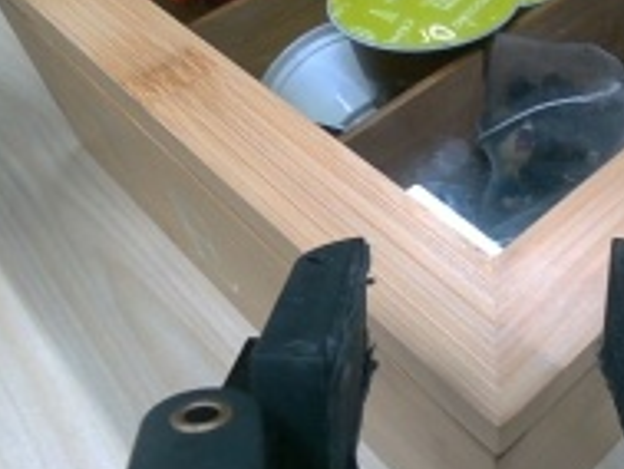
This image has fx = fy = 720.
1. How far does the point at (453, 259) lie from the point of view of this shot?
5.1 inches.
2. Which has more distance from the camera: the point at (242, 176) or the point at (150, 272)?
The point at (150, 272).
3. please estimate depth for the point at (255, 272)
7.3 inches.
